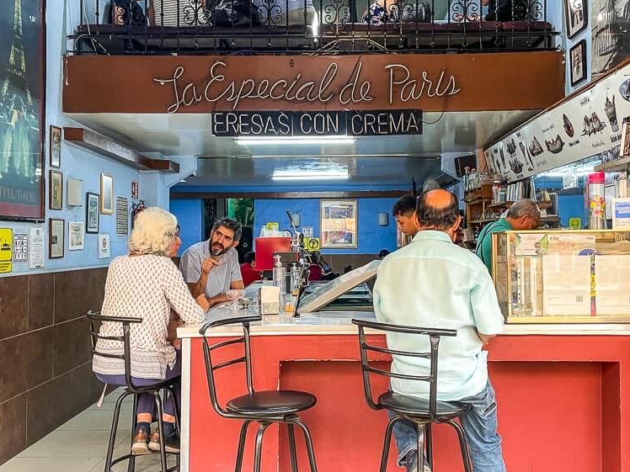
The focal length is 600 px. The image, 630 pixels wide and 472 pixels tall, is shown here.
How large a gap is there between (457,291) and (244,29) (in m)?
4.25

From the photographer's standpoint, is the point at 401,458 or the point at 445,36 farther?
the point at 445,36

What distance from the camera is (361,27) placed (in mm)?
5940

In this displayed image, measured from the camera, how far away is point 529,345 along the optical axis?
305 centimetres

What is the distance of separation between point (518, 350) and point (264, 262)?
315 centimetres

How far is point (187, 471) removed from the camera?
3118mm

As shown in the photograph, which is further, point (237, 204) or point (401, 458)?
point (237, 204)

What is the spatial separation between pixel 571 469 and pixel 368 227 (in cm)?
1031

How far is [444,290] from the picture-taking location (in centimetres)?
253

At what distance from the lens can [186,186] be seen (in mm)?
13379

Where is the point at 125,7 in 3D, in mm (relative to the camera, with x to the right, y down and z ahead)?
(-1910, -2309, 6098)

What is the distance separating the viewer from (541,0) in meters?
6.34

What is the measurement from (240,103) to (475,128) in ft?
8.83

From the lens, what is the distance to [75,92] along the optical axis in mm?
5635

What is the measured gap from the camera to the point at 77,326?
18.7 feet

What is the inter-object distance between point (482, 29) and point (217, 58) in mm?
2575

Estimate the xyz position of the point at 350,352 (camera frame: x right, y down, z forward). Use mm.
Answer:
(189, 615, 3115)

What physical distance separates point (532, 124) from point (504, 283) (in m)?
2.94

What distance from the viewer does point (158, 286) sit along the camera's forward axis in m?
3.19

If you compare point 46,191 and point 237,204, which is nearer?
point 46,191

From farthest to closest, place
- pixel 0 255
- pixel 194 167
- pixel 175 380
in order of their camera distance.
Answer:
pixel 194 167, pixel 0 255, pixel 175 380

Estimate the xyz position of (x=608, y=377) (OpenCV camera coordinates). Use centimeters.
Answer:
(158, 76, 315)

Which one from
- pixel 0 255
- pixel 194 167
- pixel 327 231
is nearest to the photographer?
pixel 0 255
